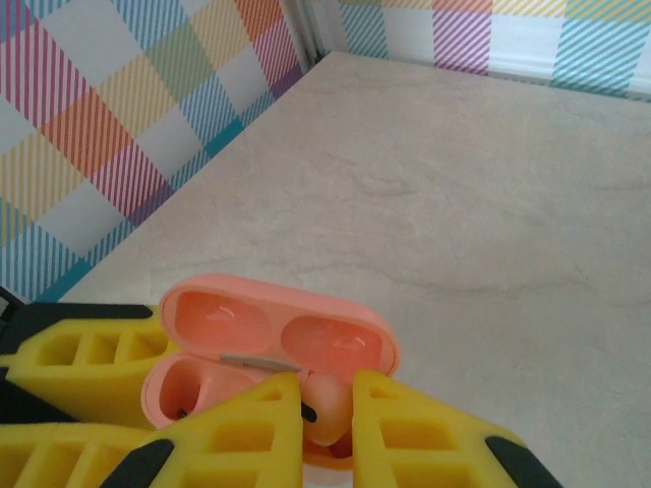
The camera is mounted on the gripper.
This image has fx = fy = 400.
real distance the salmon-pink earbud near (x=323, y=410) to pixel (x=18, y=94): 55.7 centimetres
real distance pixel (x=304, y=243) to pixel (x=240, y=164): 20.2 centimetres
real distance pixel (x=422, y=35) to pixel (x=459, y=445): 66.3 centimetres
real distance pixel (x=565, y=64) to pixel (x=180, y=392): 60.1 centimetres
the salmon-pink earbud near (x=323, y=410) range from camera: 9.1 centimetres
